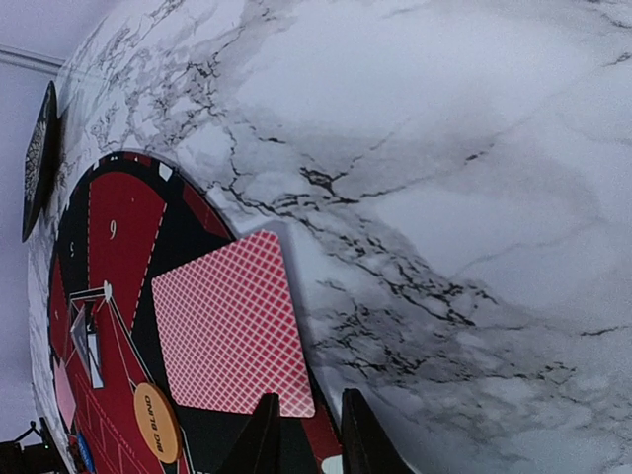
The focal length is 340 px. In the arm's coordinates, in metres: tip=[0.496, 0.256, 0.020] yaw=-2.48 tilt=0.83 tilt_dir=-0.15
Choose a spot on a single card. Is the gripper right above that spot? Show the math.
Single card: pixel (229, 326)
Where the gripper would land: (324, 400)
Gap right in the image ≈ -0.042 m
Gap up in the image ≈ 0.020 m
Image right, in the arm's axes = (cos(yaw), sin(yaw)) = (cos(-2.48), sin(-2.48)) = (-0.789, -0.614)
Image up, in the arm's axes = (-sin(yaw), cos(yaw)) = (0.614, -0.789)
Move = gap right · image right + gap up · image up = -0.042 · (-0.789, -0.614) + 0.020 · (0.614, -0.789) = (0.045, 0.010) m
New position = tip + move = (0.496, 0.256) + (0.045, 0.010) = (0.541, 0.266) m
Distance to move = √(0.045² + 0.010²) = 0.046 m
Lined up (within 0.02 m)? 0.046 ≥ 0.02, so no
